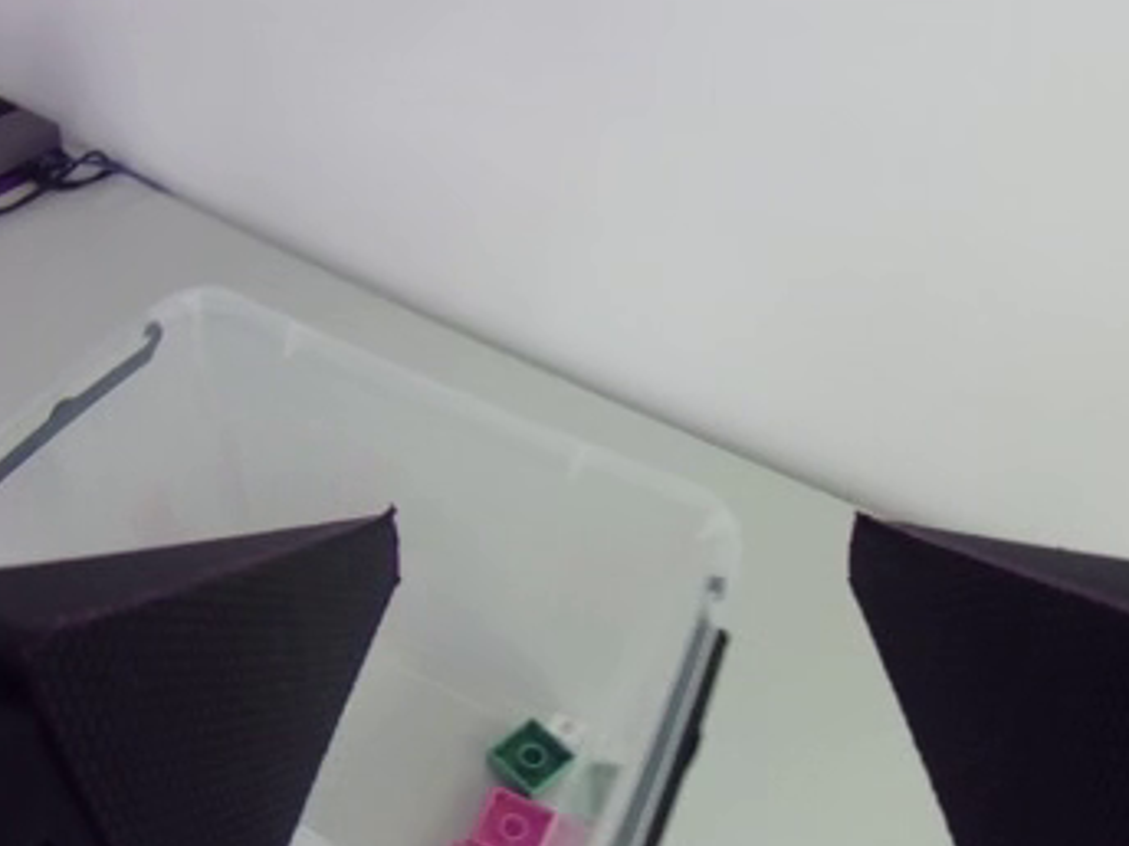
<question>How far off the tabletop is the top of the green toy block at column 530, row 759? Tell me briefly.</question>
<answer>Its top is 29 mm up.</answer>
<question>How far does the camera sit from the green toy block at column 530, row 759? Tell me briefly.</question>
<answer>Close to 325 mm.</answer>
